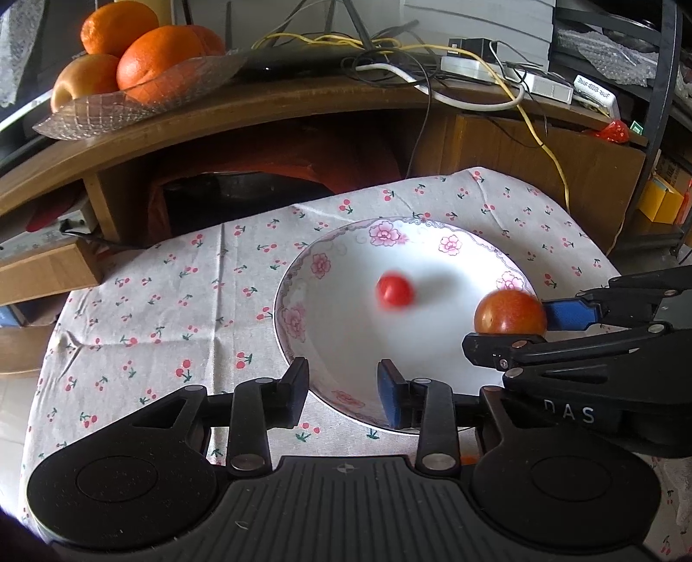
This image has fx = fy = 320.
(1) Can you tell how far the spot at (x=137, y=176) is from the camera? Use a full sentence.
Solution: The camera sees the spot at (x=137, y=176) at a depth of 0.314 metres.
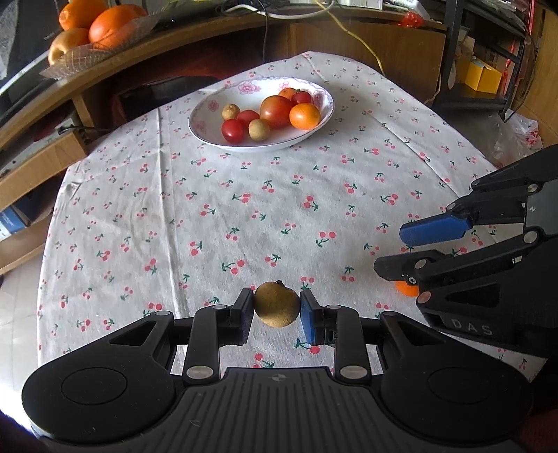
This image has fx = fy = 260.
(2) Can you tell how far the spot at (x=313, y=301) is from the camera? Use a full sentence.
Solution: The camera sees the spot at (x=313, y=301) at a depth of 0.125 metres.
